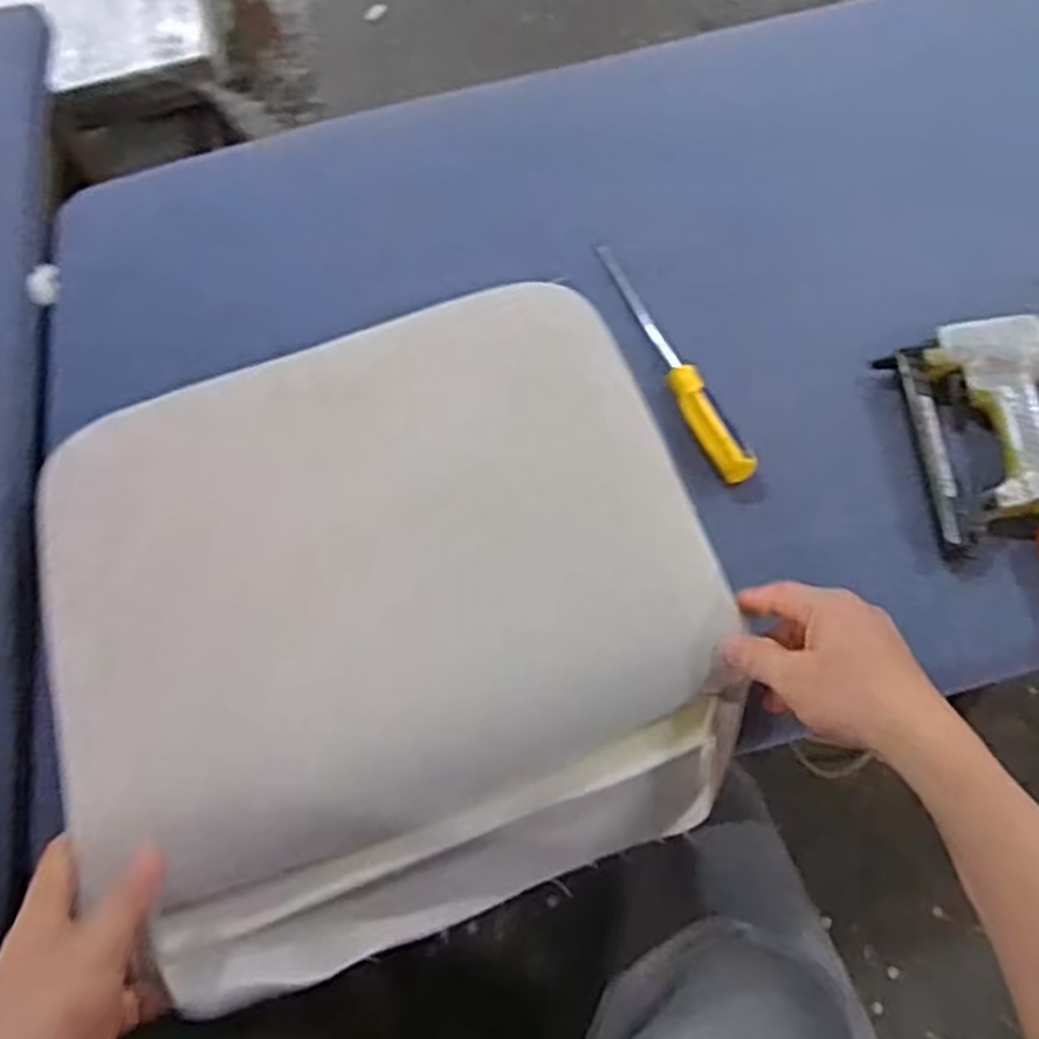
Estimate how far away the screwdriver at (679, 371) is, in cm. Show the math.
Opposite edges: (596, 249), (748, 482)
Real size parallel to the image plane ~ 23.3 cm
Apparent size = sqrt((748 - 596)**2 + (482 - 249)**2) = 278 px
Focal length ~ 890 px
Depth = focal length * real size / apparent size = 890 * 23.3 / 278 = 74.6 cm
